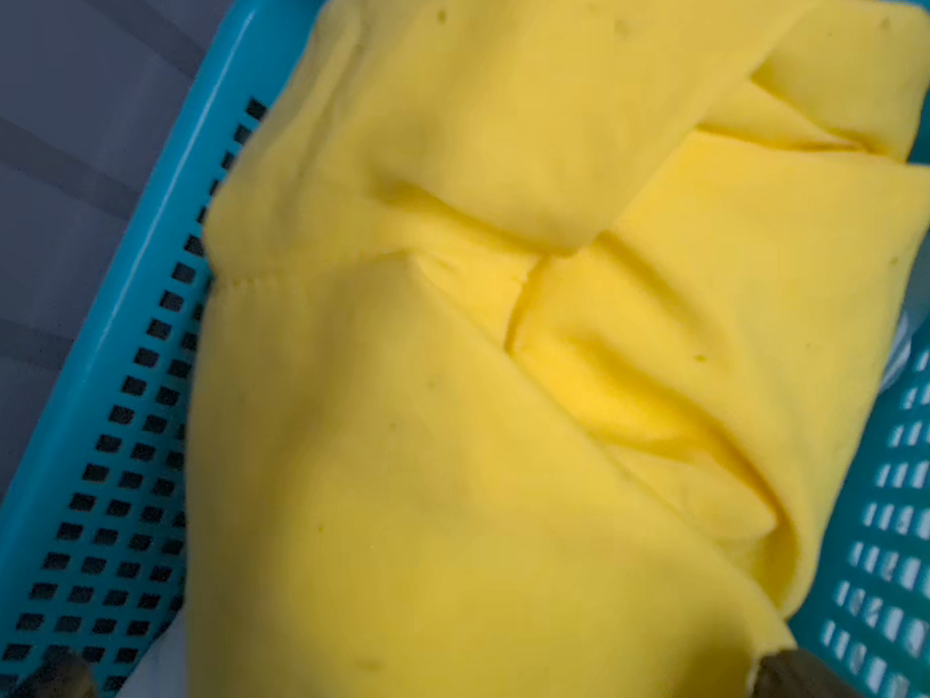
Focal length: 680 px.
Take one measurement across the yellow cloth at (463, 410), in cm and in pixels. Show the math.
Real size: about 11.1 cm
Edge pixels: (203, 326), (823, 526)
Size in the image = sqrt((823 - 203)^2 + (526 - 326)^2) = 651 px
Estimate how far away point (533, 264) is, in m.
0.11
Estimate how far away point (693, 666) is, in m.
0.09
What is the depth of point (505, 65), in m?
0.10
